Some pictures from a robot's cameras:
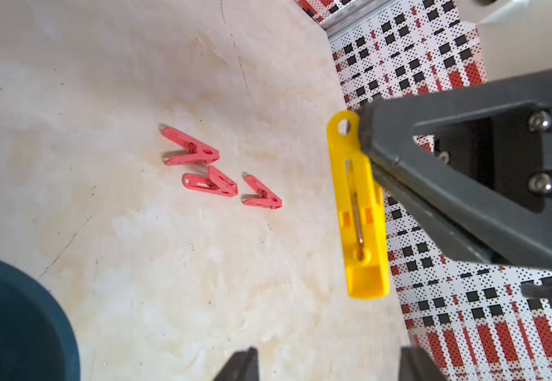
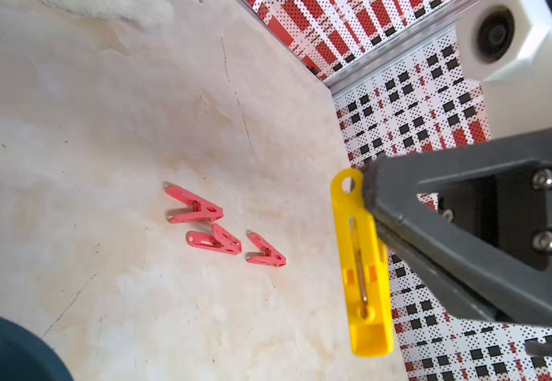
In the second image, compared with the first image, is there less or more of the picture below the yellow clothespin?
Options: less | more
less

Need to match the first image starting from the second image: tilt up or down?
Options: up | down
down

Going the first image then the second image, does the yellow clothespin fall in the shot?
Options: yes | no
yes

